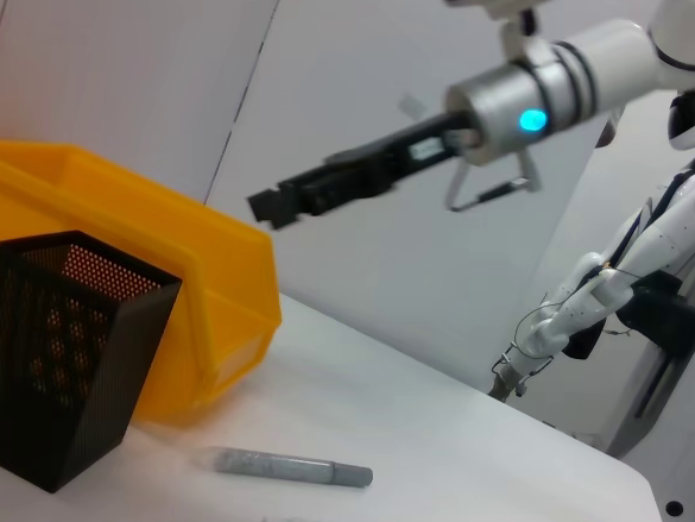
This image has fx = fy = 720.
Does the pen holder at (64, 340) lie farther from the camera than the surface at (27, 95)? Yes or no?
no
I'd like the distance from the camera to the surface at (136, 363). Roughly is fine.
approx. 0.41m
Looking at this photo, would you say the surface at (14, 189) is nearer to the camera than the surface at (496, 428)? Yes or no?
yes
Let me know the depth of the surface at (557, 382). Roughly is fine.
approx. 2.55m
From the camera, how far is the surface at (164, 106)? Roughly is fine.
approx. 0.74m
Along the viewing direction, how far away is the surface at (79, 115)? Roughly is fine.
approx. 0.62m
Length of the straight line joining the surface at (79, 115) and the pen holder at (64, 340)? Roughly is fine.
approx. 0.32m
